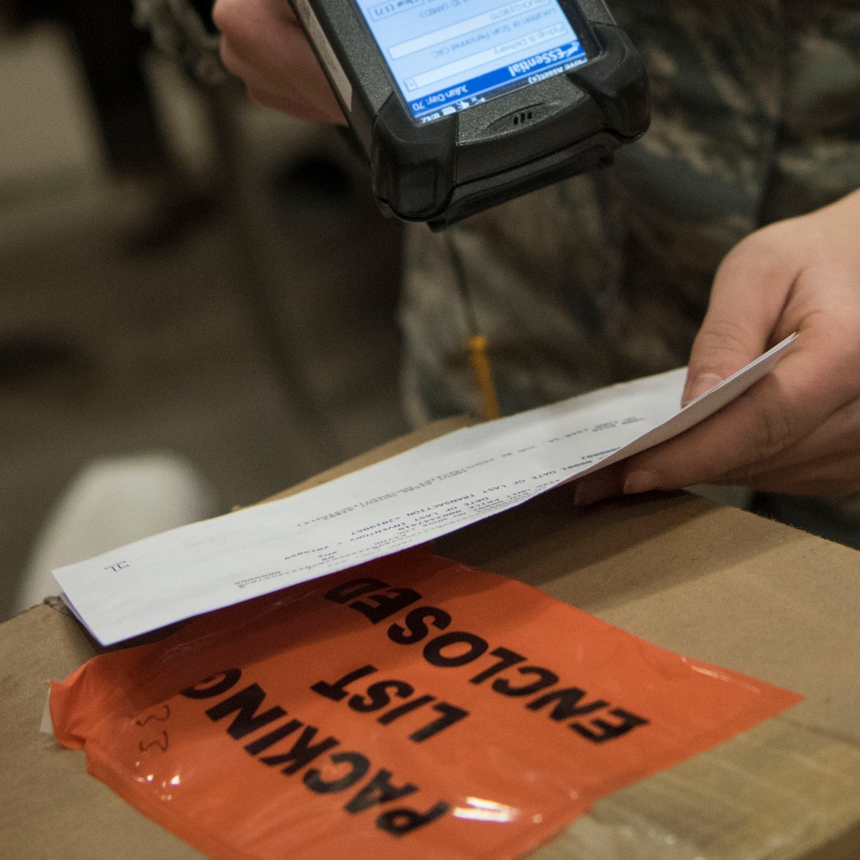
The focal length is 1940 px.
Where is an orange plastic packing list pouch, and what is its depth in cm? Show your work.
Location: (389, 734)
Edges: (68, 746), (792, 698)
Size in the image = √((792 - 68)² + (746 - 698)²) = 726 px
Actual size ≈ 21.0 cm
Distance = focal length · actual size / size in the image = 1940 · 21.0 / 726 = 56.1 cm
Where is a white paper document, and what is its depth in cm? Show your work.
Location: (386, 504)
Edges: (77, 611), (789, 343)
Size in the image = √((789 - 77)² + (611 - 343)²) = 761 px
Actual size ≈ 25.0 cm
Distance = focal length · actual size / size in the image = 1940 · 25.0 / 761 = 63.7 cm
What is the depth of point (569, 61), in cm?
67.2
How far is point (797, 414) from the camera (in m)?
0.664
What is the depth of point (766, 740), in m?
0.542
